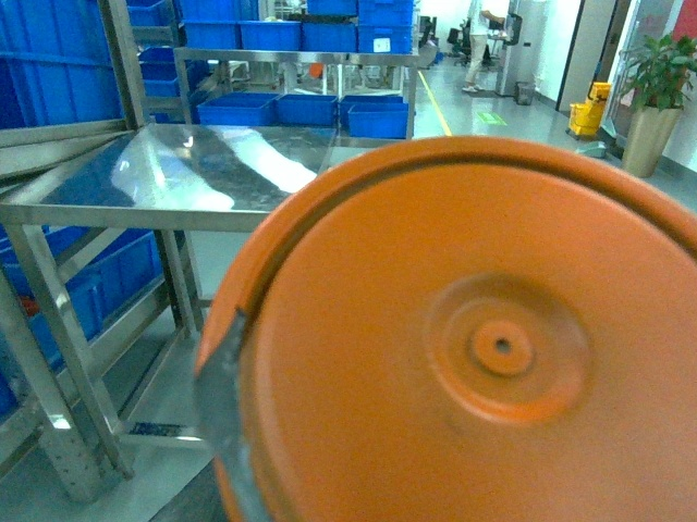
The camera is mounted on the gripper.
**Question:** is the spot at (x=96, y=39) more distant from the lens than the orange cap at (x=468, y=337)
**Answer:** Yes

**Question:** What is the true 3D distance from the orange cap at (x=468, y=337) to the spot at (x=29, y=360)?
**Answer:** 1019 mm

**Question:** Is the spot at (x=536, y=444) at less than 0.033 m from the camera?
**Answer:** No

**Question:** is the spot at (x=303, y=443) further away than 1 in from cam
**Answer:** Yes

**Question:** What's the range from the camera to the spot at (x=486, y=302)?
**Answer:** 94 mm

